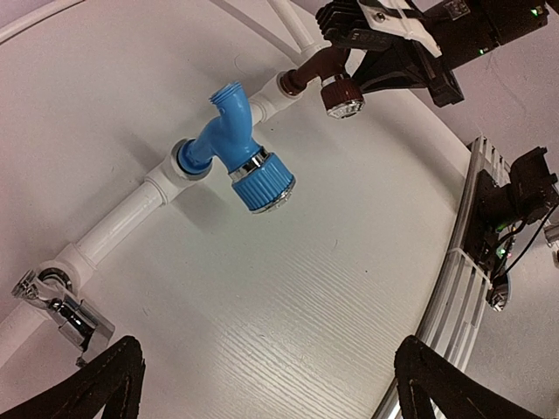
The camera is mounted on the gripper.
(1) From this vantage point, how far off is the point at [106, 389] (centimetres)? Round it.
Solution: 7 cm
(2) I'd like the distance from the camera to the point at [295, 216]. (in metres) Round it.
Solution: 0.31 m
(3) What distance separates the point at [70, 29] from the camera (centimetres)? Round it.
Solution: 32 cm
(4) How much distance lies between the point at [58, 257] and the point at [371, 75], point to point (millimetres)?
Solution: 309 mm
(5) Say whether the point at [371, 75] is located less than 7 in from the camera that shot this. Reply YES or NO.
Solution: NO
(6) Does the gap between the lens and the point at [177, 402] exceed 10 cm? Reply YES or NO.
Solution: YES
